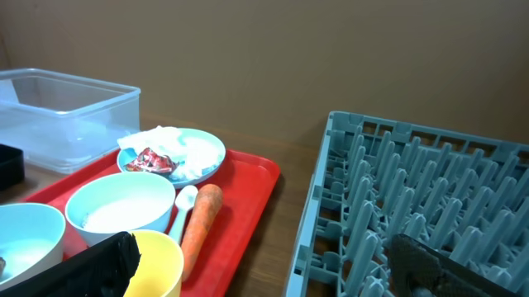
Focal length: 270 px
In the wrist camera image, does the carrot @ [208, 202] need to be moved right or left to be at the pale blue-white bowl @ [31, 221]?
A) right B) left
B)
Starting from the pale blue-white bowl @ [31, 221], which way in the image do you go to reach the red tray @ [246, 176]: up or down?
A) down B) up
B)
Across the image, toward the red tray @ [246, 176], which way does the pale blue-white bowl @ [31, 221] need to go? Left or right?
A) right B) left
A)
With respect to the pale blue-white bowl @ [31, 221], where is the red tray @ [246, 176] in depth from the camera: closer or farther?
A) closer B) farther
B)
